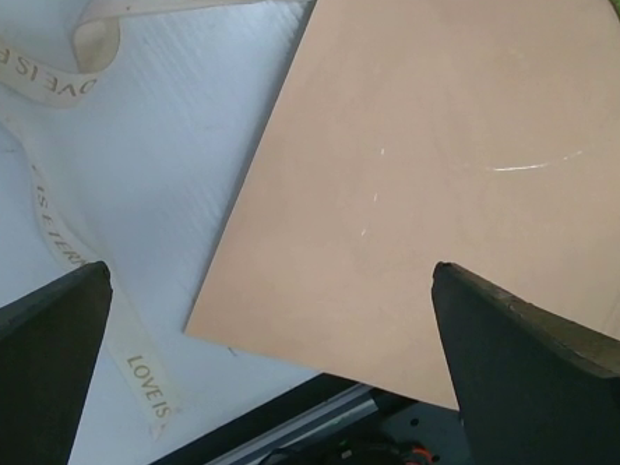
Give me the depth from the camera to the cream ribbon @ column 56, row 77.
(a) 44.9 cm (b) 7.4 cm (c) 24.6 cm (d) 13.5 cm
c
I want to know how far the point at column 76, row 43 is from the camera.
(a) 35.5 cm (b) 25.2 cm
b
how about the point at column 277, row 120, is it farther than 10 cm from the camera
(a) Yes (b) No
a
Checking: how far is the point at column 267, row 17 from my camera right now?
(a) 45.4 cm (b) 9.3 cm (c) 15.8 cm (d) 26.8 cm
d
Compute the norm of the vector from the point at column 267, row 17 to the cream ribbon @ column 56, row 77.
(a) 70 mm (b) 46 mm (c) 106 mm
c
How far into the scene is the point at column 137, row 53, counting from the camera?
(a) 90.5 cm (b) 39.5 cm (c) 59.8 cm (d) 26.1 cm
d
